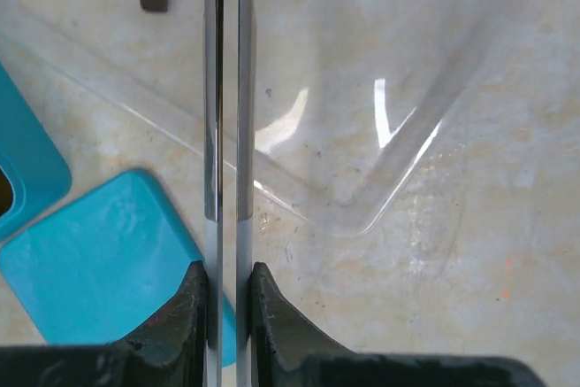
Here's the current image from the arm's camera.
Question: From the wrist camera view, is the blue lid on the gripper's left side? (Y/N)
Answer: Y

Question: Would moving the gripper 200 millimetres in its pointing direction leave it still before the blue lid? (Y/N)
Answer: N

